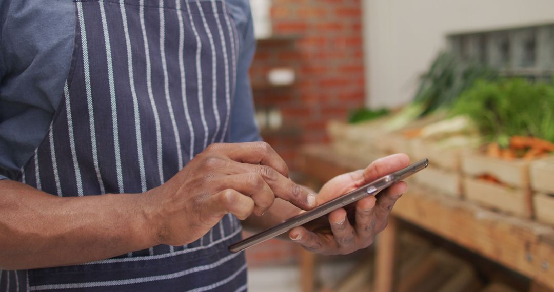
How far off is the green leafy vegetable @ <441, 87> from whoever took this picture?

12.9 feet

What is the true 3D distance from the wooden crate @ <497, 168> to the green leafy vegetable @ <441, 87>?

3.8 feet

